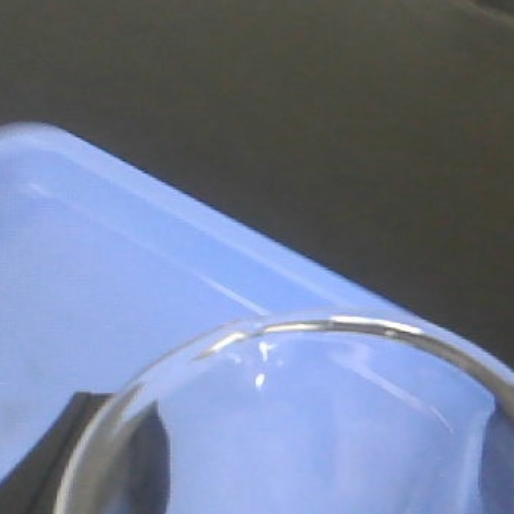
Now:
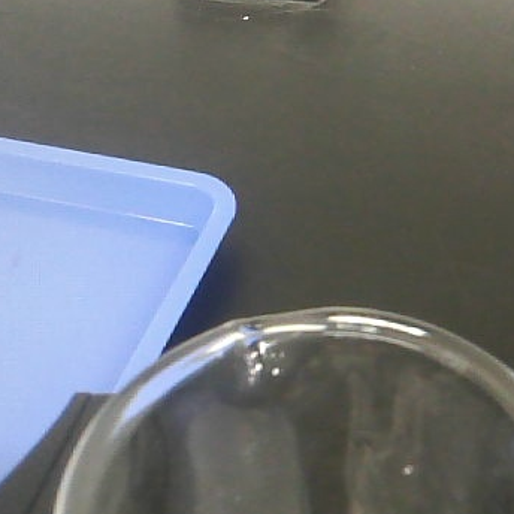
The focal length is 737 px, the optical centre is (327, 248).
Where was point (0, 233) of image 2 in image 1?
hidden
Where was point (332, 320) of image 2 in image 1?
moved
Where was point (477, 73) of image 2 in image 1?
out of view
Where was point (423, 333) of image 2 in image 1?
moved
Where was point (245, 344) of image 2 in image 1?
moved
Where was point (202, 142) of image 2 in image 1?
[479, 269]
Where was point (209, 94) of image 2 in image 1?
[494, 185]
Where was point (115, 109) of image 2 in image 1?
[370, 179]
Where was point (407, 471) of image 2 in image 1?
moved
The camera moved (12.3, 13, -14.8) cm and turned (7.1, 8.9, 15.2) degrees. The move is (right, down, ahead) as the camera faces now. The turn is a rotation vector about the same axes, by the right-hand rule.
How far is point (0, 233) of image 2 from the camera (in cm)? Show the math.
In image 1: hidden, so can't triangulate
Estimated depth ≈ 48.8 cm
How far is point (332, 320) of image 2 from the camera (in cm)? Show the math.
In image 1: it moved, so can't triangulate
Estimated depth ≈ 11.6 cm
